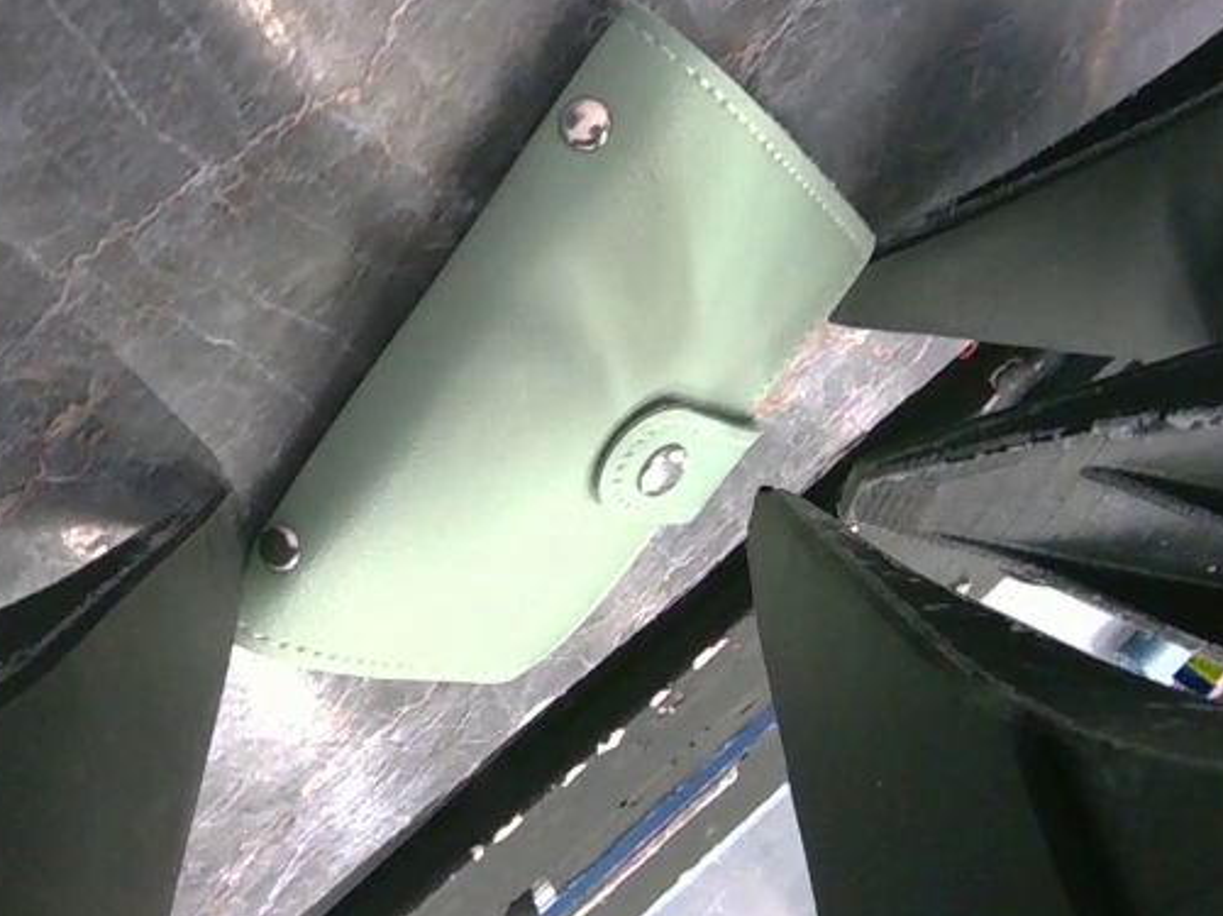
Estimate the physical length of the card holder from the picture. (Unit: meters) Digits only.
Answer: 0.103
